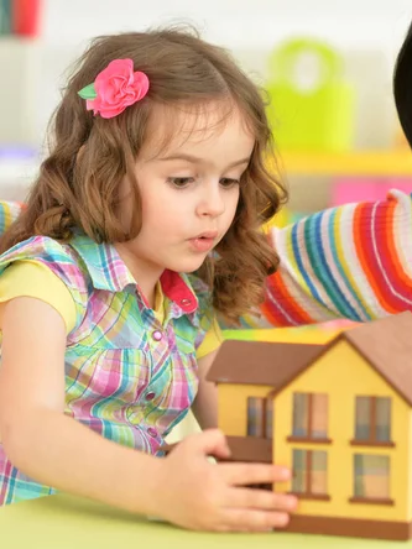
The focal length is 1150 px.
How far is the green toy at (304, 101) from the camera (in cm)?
301.4
